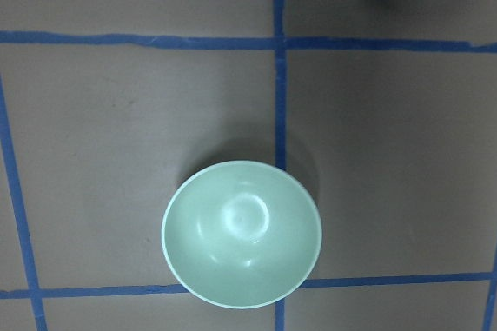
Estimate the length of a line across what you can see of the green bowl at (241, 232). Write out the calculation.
Physical size ≈ 13.5 cm
Edges: (162, 234), (321, 234)
Size in the image = 321 − 162 = 159 px
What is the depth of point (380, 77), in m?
0.371
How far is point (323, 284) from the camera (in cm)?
42.9
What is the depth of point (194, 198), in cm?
35.3
